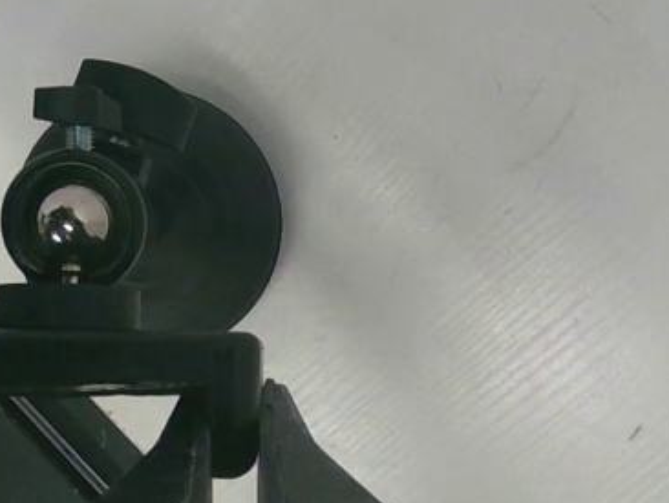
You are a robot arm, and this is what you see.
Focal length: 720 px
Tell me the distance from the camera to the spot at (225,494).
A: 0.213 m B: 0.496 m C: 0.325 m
C

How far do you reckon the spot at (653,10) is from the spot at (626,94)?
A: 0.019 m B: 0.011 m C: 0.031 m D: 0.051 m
C

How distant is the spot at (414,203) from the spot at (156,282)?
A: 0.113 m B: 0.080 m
A

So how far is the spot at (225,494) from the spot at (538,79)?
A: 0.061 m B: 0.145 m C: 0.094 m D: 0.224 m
D

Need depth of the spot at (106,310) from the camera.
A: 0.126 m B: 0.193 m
A

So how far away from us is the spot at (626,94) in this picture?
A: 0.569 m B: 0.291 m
B

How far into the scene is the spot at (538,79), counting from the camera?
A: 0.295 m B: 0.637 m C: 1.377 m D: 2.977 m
A

